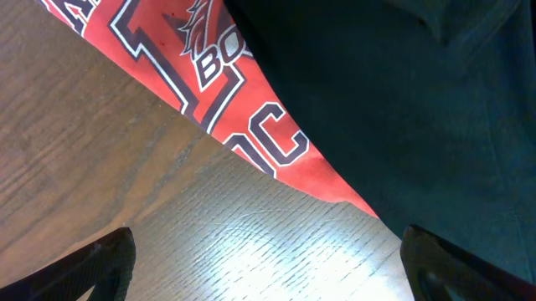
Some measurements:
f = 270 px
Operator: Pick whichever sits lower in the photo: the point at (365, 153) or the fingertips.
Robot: The fingertips
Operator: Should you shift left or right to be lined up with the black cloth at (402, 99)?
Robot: Right
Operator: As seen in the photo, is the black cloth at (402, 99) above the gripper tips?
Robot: Yes
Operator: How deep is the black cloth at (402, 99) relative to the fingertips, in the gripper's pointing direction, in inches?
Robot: Around 5in
